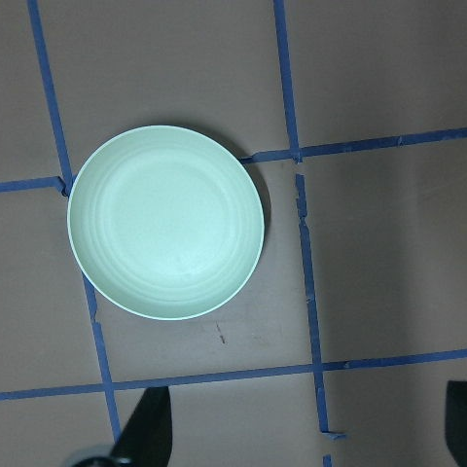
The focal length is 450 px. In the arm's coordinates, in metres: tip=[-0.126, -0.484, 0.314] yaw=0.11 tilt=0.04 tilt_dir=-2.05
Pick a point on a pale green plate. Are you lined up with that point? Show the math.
Pale green plate: pixel (164, 218)
Going straight down, the gripper lands at: (290, 245)
Error right in the image ≈ -0.131 m
Error up in the image ≈ 0.032 m
Image right, in the arm's axes = (cos(yaw), sin(yaw)) = (cos(0.11), sin(0.11)) = (0.994, 0.110)
Image up, in the arm's axes = (-sin(yaw), cos(yaw)) = (-0.110, 0.994)
Move = error right · image right + error up · image up = -0.131 · (0.994, 0.110) + 0.032 · (-0.110, 0.994) = (-0.134, 0.017) m
New position = tip + move = (-0.126, -0.484) + (-0.134, 0.017) = (-0.260, -0.467) m
Distance to move = √((-0.134)² + 0.017²) = 0.135 m
Lined up (within 0.02 m)? 0.135 ≥ 0.02, so no
